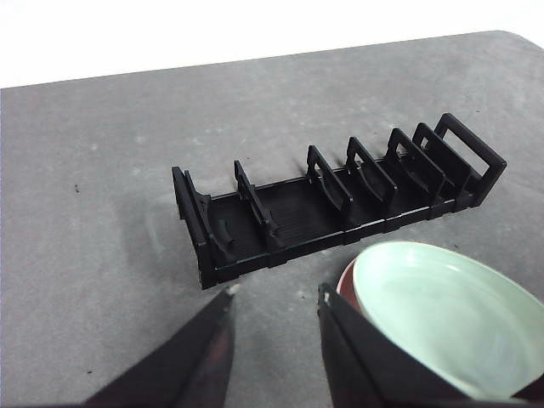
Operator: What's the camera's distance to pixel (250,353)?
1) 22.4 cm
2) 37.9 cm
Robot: 2) 37.9 cm
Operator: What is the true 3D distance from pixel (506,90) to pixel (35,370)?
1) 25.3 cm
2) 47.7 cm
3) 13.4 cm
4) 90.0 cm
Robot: 4) 90.0 cm
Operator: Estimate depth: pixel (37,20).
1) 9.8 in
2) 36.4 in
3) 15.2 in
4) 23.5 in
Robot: 4) 23.5 in
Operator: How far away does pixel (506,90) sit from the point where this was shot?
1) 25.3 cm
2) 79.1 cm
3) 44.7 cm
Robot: 2) 79.1 cm
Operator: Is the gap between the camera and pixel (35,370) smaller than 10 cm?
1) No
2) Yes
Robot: 1) No
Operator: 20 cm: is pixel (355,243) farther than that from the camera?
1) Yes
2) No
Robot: 1) Yes
